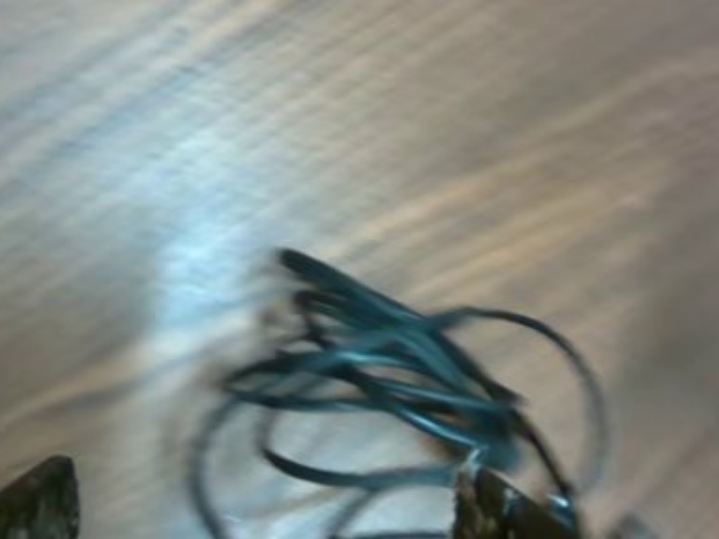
I want to know how far pixel (x=646, y=34) is from the camera.
Depth: 31.6 cm.
Could you estimate how far pixel (x=287, y=247) is from the camera?
Depth: 24.4 cm.
Compared with pixel (x=476, y=15), is pixel (x=180, y=199) farther from the camera? Reply YES or NO.
NO
How far apart are pixel (x=17, y=380) and pixel (x=476, y=15) in real space, point to point?
It comes to 24.4 cm.
